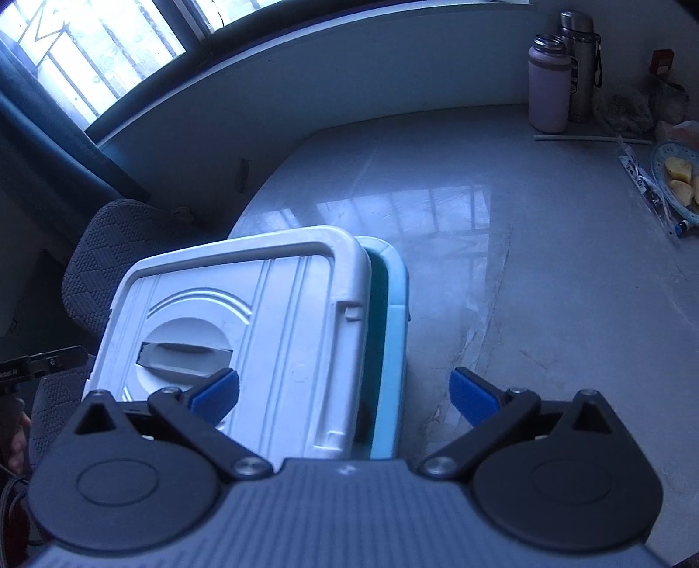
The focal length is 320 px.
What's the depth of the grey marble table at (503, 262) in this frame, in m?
Maybe 0.360 meters.

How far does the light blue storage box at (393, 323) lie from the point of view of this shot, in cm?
The light blue storage box at (393, 323) sits about 20.5 centimeters away.

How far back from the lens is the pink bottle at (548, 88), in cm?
Close to 37.5 centimeters.

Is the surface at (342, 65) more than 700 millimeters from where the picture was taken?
No.

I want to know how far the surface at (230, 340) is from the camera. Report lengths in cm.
Maybe 23.1 centimeters.

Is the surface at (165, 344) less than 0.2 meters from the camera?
No.

